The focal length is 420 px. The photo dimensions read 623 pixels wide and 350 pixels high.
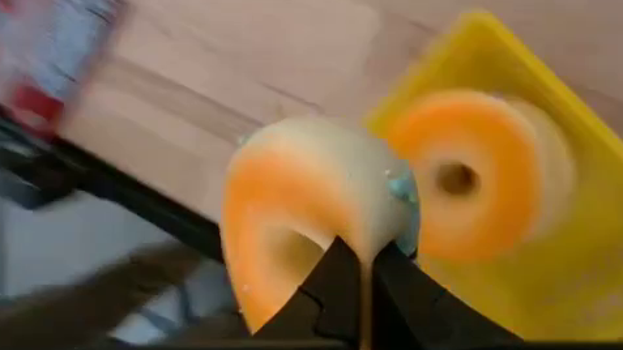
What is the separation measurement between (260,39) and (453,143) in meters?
0.15

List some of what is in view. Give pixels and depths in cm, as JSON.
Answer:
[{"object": "yellow basket", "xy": [598, 264], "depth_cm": 22.2}]

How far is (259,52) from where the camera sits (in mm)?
280

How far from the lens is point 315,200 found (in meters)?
0.10

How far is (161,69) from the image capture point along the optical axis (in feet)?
1.03

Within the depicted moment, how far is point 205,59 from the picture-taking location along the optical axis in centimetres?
29.6

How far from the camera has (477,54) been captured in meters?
0.20

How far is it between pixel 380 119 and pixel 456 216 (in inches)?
2.27

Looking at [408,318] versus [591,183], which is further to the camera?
[591,183]

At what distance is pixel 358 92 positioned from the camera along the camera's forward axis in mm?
262

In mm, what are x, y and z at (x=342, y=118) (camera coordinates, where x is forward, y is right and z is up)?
(270, 20, 36)

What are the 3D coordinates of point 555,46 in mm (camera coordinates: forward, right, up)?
(214, 125, 66)

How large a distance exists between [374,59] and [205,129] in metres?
0.14

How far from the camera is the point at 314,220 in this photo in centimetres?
10.3

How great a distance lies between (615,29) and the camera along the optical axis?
0.664 ft

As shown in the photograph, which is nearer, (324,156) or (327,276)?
(327,276)

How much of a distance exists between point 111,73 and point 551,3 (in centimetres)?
30.1

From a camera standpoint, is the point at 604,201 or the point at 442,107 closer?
the point at 442,107
